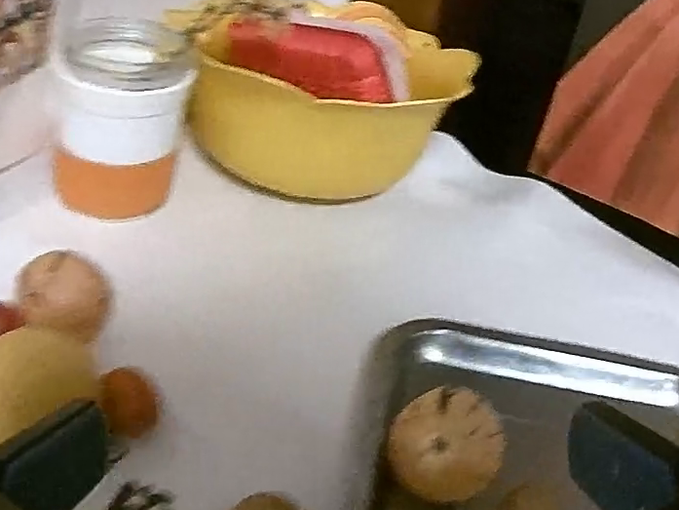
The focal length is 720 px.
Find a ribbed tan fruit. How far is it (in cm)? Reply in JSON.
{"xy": [445, 443], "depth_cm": 29.4}
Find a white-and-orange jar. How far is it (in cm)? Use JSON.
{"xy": [118, 138], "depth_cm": 39.6}
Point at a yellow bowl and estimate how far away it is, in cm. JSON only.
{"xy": [321, 138], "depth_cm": 44.2}
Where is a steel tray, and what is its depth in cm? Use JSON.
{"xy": [538, 364], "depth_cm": 38.9}
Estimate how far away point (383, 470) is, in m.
0.31
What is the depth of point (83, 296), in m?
0.32
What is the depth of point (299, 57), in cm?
47.3
